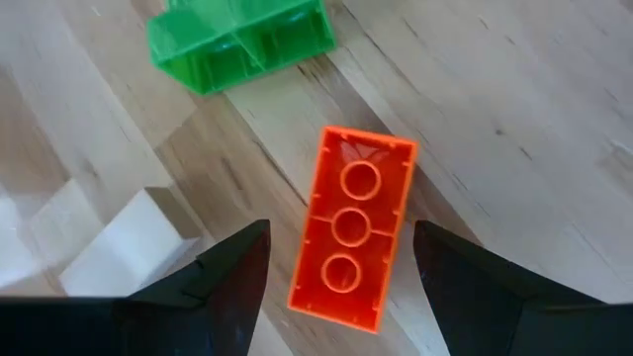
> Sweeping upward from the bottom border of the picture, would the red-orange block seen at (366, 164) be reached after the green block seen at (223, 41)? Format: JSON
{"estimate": "no"}
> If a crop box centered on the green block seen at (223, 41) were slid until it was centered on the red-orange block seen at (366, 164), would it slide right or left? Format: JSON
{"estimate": "right"}
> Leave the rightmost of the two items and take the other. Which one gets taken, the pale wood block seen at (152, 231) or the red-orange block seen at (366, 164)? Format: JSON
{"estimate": "the pale wood block"}
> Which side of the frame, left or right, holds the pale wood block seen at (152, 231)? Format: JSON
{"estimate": "left"}
